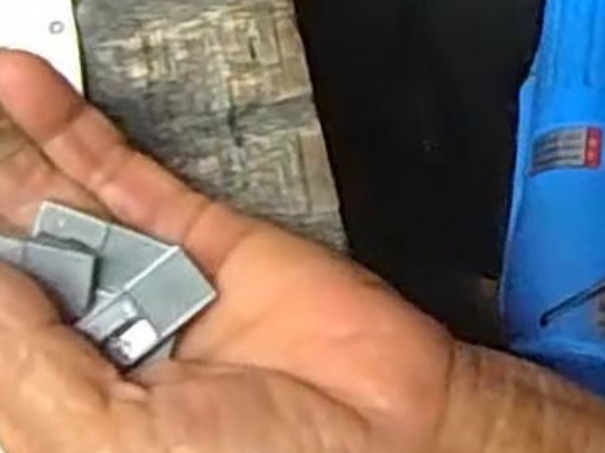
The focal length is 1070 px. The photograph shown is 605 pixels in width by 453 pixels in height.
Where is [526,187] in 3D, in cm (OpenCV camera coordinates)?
(6.2, -1.1, 29.6)

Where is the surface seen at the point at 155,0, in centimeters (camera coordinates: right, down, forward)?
(-3.7, -5.7, 26.8)

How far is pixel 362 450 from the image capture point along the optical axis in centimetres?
18.3

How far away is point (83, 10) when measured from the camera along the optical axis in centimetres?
26.8

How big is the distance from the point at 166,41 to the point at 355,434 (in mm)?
123

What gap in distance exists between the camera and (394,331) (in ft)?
0.642

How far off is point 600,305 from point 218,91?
4.32 inches

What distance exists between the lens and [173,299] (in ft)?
0.674

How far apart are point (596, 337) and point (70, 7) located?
0.156 m

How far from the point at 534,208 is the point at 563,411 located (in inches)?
3.78

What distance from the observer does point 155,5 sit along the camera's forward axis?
268mm

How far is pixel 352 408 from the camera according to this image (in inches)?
7.41

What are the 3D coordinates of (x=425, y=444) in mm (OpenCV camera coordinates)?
(21, 38, 187)

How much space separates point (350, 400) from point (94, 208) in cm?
6.7

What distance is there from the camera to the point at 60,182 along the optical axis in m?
0.217

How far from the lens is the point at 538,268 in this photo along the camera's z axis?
0.281 meters

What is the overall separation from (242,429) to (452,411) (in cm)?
3.9

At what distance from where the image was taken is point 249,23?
265 mm
